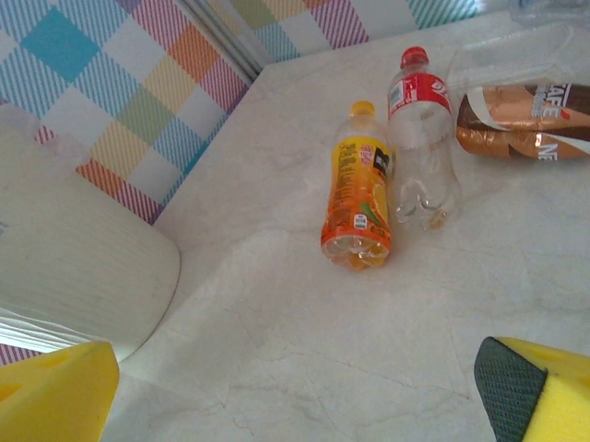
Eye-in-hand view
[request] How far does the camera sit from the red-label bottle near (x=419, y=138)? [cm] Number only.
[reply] 33.4
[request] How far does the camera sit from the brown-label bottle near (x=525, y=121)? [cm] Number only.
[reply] 27.5
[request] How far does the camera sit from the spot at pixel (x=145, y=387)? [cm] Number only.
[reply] 46.3
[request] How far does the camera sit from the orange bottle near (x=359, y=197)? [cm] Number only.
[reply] 33.2
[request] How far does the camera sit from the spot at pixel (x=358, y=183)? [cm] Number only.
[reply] 34.3
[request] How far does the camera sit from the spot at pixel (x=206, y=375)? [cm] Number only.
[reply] 41.0
